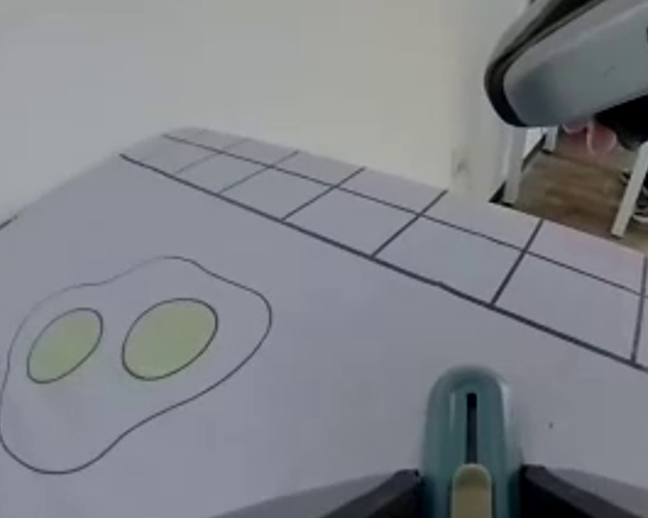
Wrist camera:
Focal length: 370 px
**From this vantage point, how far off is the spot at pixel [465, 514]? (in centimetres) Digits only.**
8

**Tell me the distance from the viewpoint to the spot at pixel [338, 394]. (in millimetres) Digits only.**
132

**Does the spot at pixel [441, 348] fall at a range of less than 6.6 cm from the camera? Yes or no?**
No.

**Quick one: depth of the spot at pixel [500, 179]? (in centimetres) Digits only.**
138

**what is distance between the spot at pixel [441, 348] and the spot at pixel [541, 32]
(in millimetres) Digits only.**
119

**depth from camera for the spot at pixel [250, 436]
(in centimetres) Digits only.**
13

